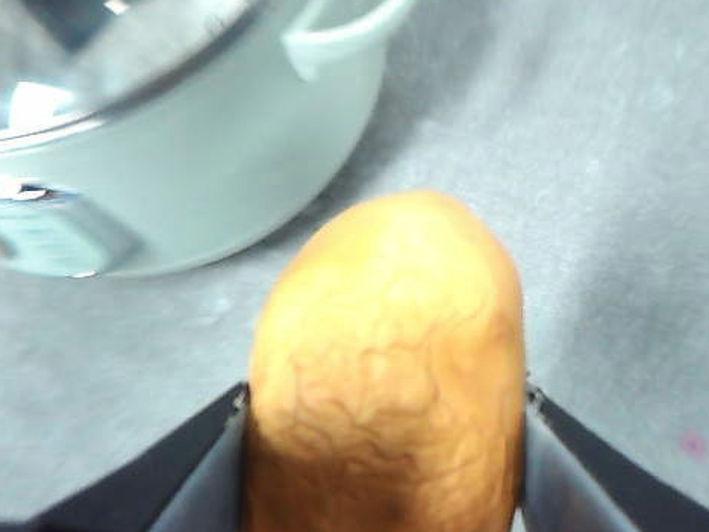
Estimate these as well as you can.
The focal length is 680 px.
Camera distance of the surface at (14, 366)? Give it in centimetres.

35.6 centimetres

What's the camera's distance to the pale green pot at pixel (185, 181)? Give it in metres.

0.272 metres

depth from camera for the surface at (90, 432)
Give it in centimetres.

33.7 centimetres

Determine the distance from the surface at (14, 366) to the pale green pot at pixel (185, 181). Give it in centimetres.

15.8 centimetres

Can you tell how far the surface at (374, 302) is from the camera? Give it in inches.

4.0 inches

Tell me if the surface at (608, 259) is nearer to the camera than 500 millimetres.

yes

